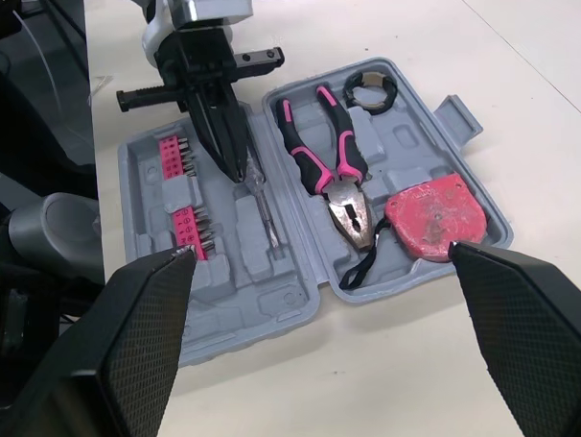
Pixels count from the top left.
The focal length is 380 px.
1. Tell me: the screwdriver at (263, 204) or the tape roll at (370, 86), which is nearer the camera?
the screwdriver
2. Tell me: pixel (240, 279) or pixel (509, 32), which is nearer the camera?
pixel (240, 279)
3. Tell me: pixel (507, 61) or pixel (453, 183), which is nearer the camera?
pixel (453, 183)
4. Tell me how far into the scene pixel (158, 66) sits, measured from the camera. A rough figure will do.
about 269mm
